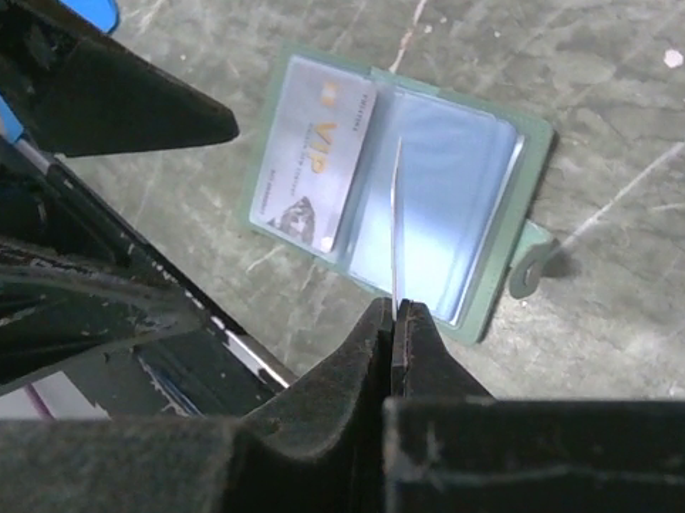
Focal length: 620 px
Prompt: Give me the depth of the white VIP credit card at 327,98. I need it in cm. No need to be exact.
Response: 31

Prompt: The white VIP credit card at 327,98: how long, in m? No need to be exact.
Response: 0.09

